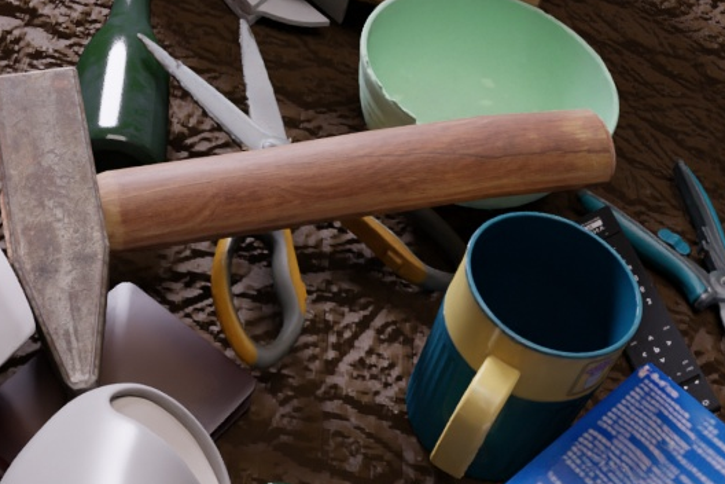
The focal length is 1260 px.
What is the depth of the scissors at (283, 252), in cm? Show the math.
Edges: (144, 35), (288, 352)
Actual size across the view ~ 18.1 cm
Size in pixels = sqrt((288 - 144)**2 + (352 - 35)**2) = 348 px
Distance from the camera = focal length * actual size / size in pixels = 1260 * 18.1 / 348 = 65.5 cm
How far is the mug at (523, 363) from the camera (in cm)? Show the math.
Edges: (579, 224), (460, 479)
Actual size across the view ~ 12.9 cm
Size in pixels = sqrt((579 - 460)**2 + (479 - 224)**2) = 281 px
Distance from the camera = focal length * actual size / size in pixels = 1260 * 12.9 / 281 = 57.8 cm
